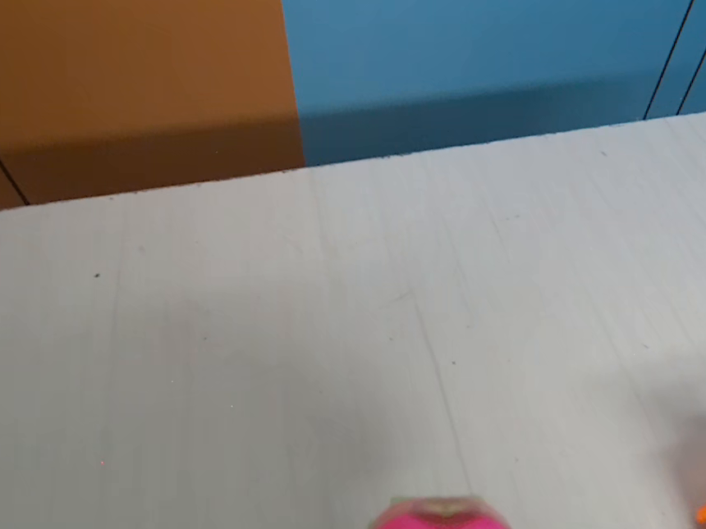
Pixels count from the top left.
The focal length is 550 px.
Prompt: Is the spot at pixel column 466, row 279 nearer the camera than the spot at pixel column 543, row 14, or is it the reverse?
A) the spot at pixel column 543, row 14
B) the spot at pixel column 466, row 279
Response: B

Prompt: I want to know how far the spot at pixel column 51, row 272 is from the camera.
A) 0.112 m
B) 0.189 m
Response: B

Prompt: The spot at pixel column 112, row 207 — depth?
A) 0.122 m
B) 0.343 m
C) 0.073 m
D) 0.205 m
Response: D

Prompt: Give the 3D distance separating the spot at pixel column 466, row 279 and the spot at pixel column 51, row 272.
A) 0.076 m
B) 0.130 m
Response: B

